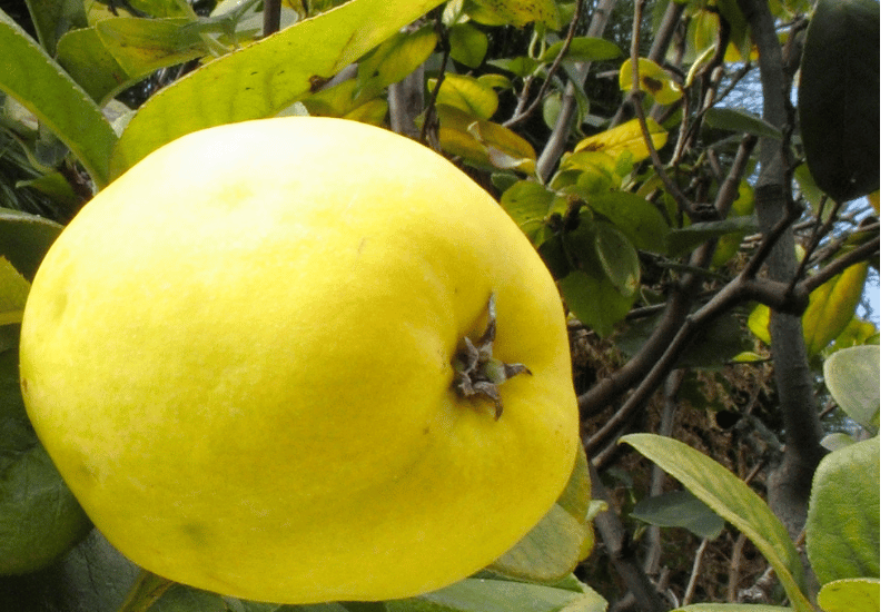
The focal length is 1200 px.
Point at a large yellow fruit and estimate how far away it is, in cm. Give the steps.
Pixel: (302, 367)
Opposite edges: (30, 300), (573, 430)
Size in the image = √((573 − 30)² + (430 − 300)²) = 558 px
Real size ≈ 9.5 cm
Depth = focal length × real size / size in the image = 1200 × 9.5 / 558 = 20.4 cm
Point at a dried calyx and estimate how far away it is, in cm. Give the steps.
Pixel: (483, 366)
Opposite edges: (488, 296), (495, 418)
Size in the image = √((495 − 488)² + (418 − 296)²) = 122 px
Real size ≈ 2.2 cm
Depth = focal length × real size / size in the image = 1200 × 2.2 / 122 = 21.6 cm
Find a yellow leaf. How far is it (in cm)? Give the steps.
Pixel: (483, 141)
Opposite edges: (438, 119), (534, 164)
Size in the image = √((534 − 438)² + (164 − 119)²) = 106 px
Real size ≈ 4.2 cm
Depth = focal length × real size / size in the image = 1200 × 4.2 / 106 = 47.5 cm
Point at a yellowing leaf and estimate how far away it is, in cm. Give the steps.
Pixel: (625, 140)
Opposite edges: (575, 147), (666, 135)
Size in the image = √((666 − 575)² + (147 − 135)²) = 92 px
Real size ≈ 4.1 cm
Depth = focal length × real size / size in the image = 1200 × 4.1 / 92 = 53.5 cm
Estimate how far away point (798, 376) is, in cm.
51.7
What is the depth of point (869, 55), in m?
0.40
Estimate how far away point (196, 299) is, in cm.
19.6
